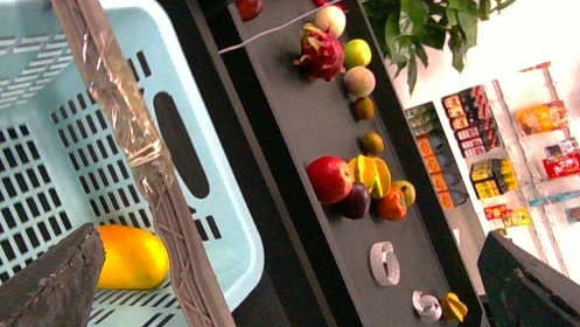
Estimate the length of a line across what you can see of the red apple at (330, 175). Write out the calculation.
Real size ≈ 9.7 cm
Opposite edges: (323, 157), (341, 200)
Apparent size = √((341 - 323)² + (200 - 157)²) = 47 px
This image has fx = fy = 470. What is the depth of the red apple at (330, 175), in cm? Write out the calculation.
Depth = focal length · real size / apparent size = 470 · 9.7 / 47 = 97.0 cm
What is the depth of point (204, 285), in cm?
23.0
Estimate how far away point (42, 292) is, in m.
0.077
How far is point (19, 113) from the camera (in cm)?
50.0
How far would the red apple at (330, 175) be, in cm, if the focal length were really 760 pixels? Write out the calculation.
Depth = focal length · real size / apparent size = 760 · 9.7 / 47 = 156.9 cm
